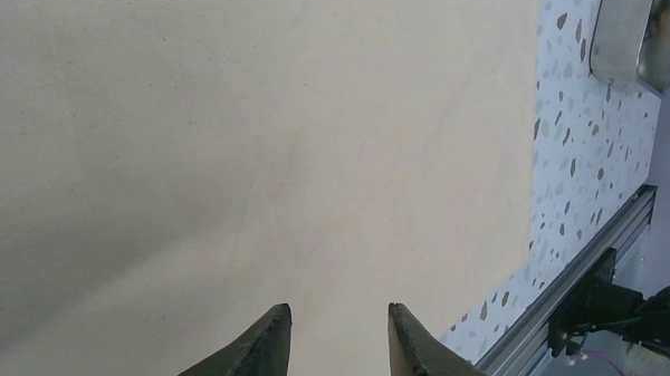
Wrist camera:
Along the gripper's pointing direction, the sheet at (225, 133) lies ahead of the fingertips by 7cm.
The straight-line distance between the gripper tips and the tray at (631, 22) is 42cm.
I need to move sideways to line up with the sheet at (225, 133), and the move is 5cm left.
